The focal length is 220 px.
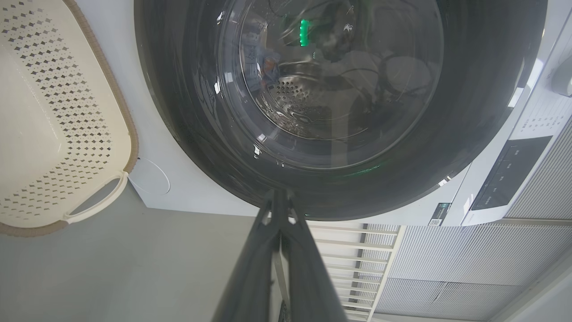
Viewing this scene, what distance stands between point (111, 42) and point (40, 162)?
0.773ft

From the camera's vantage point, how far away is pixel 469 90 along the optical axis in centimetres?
24.7

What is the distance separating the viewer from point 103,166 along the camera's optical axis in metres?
0.35

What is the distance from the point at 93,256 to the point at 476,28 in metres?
0.70

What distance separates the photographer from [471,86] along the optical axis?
244 mm

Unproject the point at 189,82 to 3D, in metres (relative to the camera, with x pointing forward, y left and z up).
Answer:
(0.290, 0.127, 0.098)

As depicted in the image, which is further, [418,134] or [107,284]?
[107,284]

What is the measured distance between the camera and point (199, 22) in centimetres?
25.5

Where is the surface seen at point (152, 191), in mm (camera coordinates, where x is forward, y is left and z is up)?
(471, 285, -76)

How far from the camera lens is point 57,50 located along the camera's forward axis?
289mm

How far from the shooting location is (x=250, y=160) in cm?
36.1

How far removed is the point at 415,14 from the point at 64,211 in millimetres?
508

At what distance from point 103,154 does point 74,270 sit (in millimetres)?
232

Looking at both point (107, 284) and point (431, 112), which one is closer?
point (431, 112)

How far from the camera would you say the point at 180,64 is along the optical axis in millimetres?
276

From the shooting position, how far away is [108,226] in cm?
44.9

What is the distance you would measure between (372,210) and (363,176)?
0.06m

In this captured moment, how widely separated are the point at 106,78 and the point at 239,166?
0.779ft

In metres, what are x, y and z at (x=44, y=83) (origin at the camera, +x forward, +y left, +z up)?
(0.317, 0.368, 0.112)

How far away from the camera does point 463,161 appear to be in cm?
28.5
